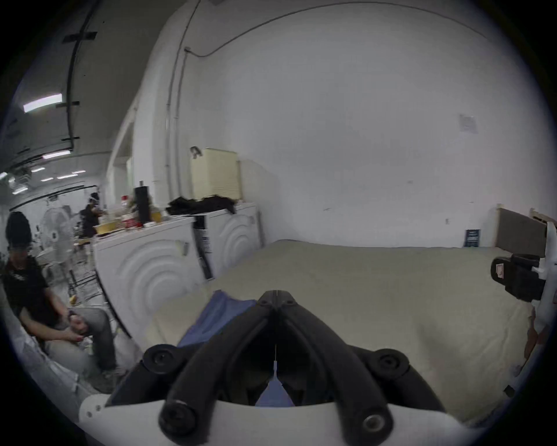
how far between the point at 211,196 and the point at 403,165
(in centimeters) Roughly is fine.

141 cm

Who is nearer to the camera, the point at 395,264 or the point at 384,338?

the point at 384,338

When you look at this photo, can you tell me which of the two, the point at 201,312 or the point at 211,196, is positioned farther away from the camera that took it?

the point at 211,196

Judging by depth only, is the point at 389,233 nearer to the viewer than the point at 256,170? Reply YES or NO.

YES

